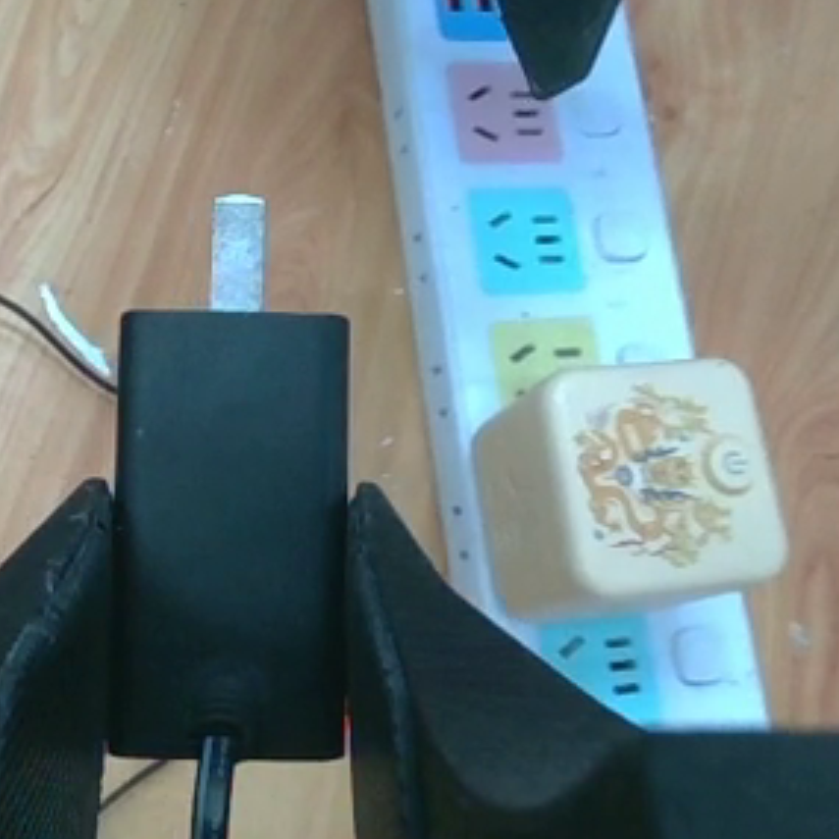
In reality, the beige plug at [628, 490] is 7.2cm wide.
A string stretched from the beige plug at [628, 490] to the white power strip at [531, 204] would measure 11.5cm.
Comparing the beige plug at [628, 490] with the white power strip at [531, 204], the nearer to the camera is the beige plug.
